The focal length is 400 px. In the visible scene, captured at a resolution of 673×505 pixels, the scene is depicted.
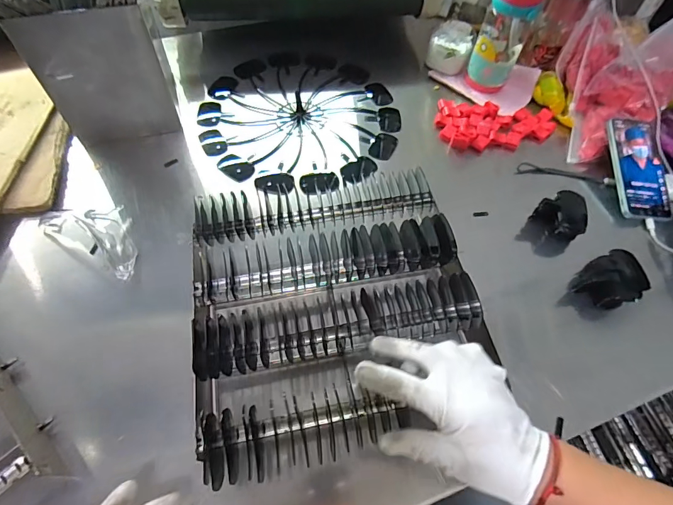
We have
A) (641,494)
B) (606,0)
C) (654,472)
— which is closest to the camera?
(641,494)

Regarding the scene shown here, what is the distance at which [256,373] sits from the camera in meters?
0.49

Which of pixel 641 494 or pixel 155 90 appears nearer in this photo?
pixel 641 494

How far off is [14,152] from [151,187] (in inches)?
7.72

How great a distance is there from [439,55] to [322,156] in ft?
1.02

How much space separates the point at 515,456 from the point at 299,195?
1.389 feet

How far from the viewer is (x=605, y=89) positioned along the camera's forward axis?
65.2 centimetres

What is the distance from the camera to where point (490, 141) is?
651mm

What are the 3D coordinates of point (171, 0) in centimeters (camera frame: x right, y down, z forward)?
(-26.0, -39.8, 63.3)

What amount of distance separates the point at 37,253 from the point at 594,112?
2.770ft

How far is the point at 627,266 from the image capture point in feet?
1.63

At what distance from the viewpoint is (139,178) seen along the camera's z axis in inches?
23.57

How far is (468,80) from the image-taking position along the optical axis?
0.74 meters

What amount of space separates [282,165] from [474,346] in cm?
38.8

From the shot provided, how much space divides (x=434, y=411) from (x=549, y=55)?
658 millimetres

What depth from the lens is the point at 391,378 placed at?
0.34 metres

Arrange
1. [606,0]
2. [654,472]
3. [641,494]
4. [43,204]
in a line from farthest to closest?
[654,472] > [606,0] > [43,204] > [641,494]

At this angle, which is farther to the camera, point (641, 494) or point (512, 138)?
point (512, 138)

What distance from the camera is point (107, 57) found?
1.707 feet

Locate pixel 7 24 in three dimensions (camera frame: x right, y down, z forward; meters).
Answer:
(-0.371, -0.257, 0.452)

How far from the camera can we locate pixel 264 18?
27.20 inches

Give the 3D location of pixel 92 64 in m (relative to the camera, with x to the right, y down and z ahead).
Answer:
(-0.317, -0.244, 0.523)

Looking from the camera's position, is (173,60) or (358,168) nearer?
(358,168)
